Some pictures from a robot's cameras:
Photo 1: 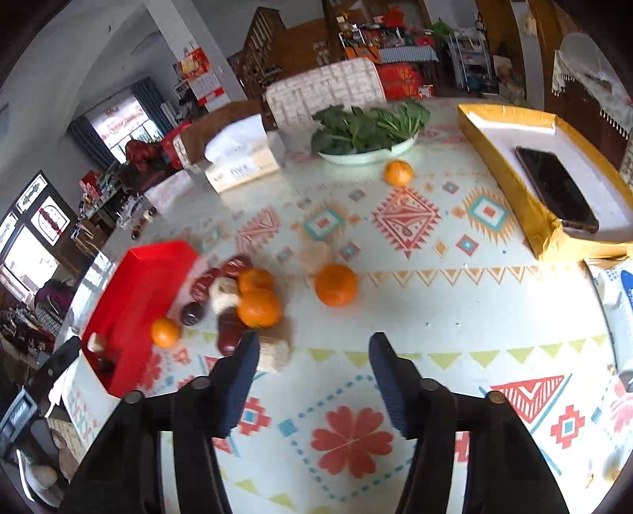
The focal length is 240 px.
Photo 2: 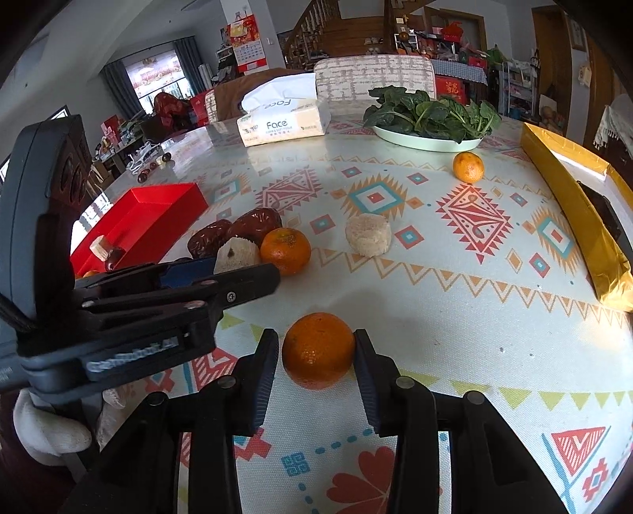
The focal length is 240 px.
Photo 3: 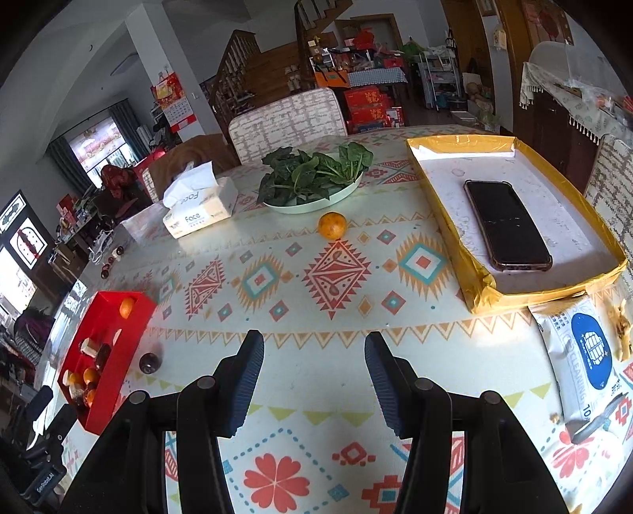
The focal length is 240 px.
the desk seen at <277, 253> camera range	12.2 in
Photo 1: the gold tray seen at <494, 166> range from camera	8.2 in
